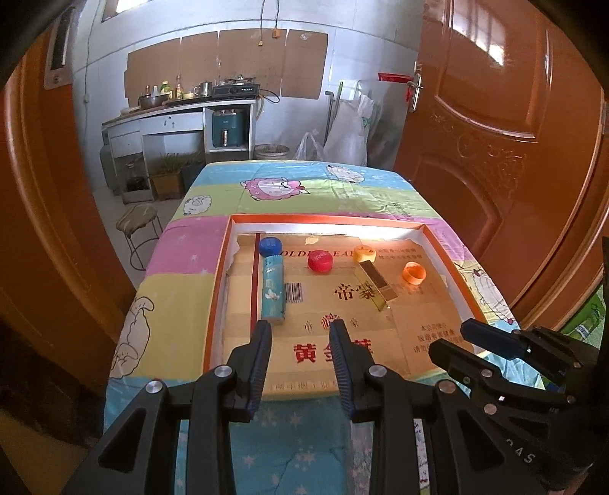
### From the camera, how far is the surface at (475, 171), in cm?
54.0

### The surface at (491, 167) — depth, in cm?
46.9

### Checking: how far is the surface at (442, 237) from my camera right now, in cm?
38.5

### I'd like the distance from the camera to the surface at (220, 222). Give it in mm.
338

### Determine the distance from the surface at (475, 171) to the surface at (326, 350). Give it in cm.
72.3

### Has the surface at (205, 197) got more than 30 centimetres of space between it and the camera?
Yes

